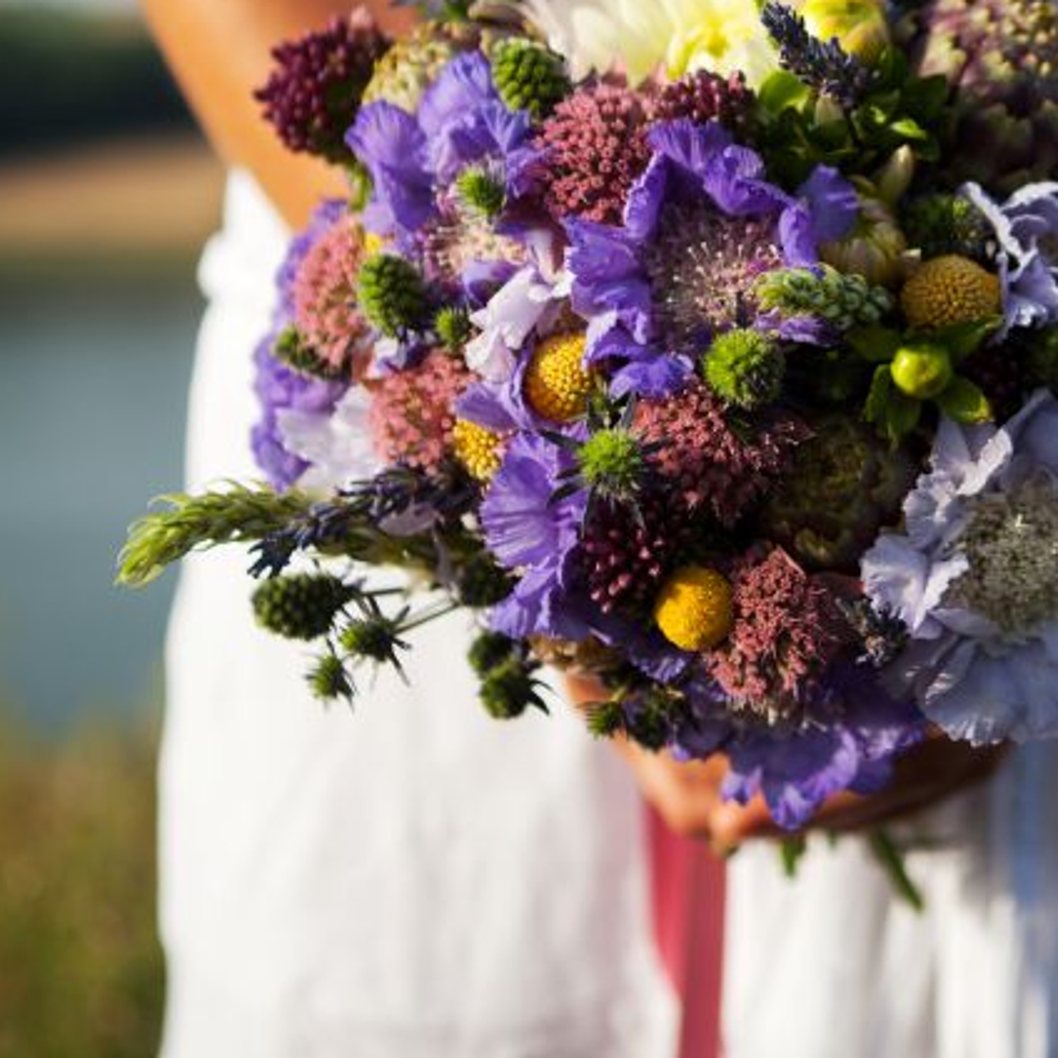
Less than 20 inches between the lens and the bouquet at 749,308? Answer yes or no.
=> no
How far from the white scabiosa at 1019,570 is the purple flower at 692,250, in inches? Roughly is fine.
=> 4 inches
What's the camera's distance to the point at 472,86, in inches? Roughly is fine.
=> 26 inches
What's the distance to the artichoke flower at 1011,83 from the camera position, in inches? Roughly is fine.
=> 26 inches
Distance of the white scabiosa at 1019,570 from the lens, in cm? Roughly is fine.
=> 63 centimetres
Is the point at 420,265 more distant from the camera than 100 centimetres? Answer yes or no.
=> no
